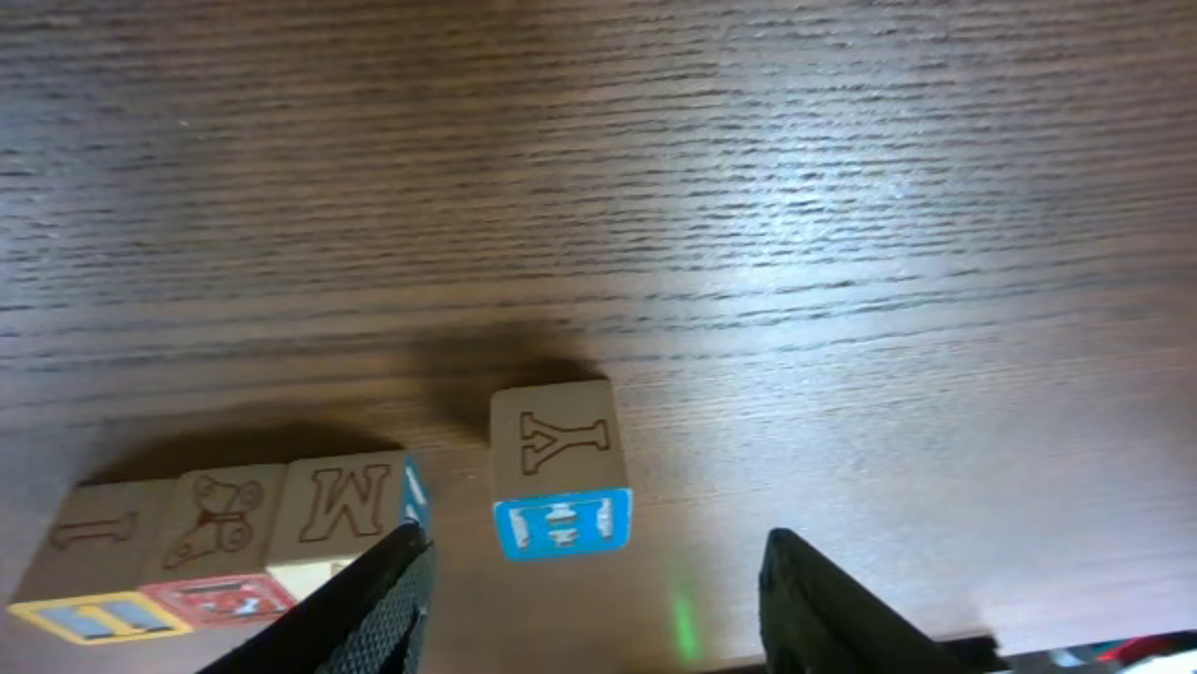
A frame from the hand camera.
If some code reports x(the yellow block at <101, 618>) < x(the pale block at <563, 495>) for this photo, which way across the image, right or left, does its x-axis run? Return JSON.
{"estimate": "right"}
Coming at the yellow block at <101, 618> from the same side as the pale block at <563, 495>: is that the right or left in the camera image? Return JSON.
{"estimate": "right"}
